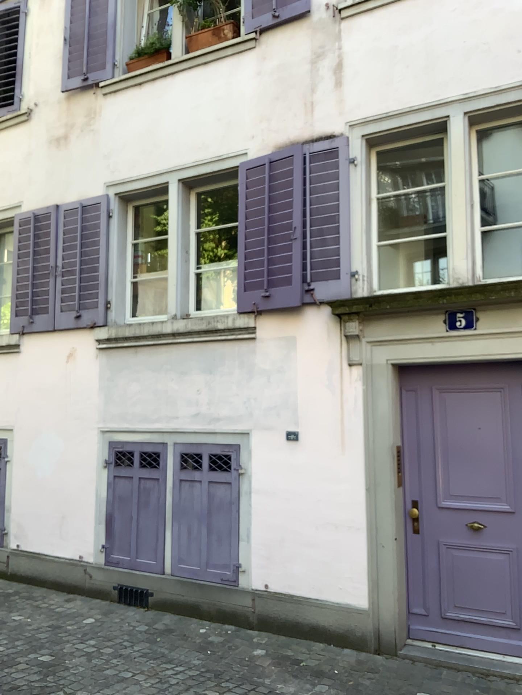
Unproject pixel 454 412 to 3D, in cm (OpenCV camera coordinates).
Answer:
(143, 50, 437)

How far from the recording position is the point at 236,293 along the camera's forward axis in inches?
196

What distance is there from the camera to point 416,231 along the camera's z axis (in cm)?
459

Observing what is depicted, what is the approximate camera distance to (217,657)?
414 centimetres

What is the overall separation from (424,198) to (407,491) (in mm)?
2274

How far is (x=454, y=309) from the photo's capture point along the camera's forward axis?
4258mm

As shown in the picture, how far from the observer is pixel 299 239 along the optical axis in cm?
480

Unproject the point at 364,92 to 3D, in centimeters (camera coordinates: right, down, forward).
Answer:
(83, -205, 472)

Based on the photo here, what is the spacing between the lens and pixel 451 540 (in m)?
4.29

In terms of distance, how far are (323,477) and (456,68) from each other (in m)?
3.28

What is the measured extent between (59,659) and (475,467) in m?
3.19

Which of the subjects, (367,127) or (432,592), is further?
(367,127)

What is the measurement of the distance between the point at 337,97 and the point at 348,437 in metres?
2.78

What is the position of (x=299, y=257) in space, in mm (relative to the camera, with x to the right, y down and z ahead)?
(303, -718, 4785)

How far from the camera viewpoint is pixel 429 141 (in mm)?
4559

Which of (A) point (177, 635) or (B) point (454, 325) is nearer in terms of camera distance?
(B) point (454, 325)

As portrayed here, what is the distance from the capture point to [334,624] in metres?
4.38

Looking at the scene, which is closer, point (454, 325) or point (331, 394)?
point (454, 325)

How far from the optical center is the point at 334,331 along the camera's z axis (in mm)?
4641

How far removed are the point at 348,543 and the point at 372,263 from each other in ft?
7.12

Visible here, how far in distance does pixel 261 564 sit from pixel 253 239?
270cm
